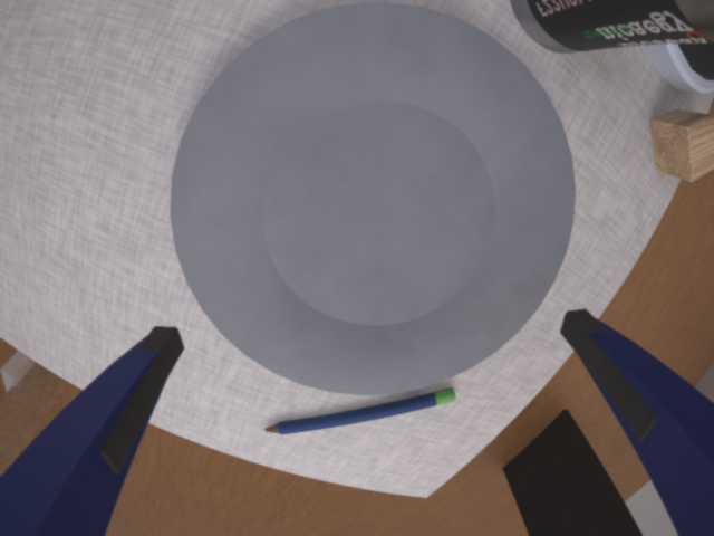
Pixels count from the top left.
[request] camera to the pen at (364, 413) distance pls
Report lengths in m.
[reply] 0.214 meters.
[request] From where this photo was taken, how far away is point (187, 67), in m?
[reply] The camera is 0.130 meters from point (187, 67).
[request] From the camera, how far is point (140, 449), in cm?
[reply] About 151.5 centimeters from the camera.
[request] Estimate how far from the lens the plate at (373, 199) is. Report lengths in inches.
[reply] Looks like 6.3 inches.
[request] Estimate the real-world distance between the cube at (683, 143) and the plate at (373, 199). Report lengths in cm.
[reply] Close to 18.3 centimeters.
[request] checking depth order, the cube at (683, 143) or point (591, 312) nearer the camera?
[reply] The nearer one is the cube at (683, 143).
